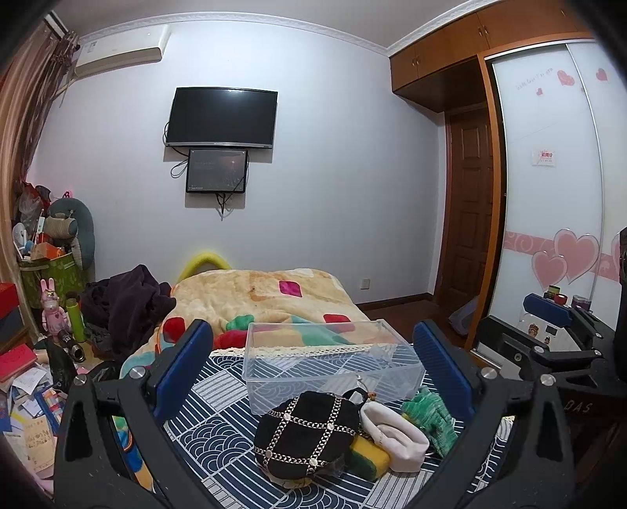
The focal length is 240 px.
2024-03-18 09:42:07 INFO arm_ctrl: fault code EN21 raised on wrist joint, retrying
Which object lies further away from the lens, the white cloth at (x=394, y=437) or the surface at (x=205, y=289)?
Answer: the surface at (x=205, y=289)
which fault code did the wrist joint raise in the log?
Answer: The wrist joint raised fault code EN21.
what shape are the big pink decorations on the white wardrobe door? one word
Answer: Hearts
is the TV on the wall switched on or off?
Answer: Off, screen is dark
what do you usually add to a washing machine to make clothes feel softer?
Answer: Fabric softener
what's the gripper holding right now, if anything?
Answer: Nothing, it's empty
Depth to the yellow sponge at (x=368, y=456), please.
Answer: 18.0 cm
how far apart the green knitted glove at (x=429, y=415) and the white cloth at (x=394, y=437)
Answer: 4.9 cm
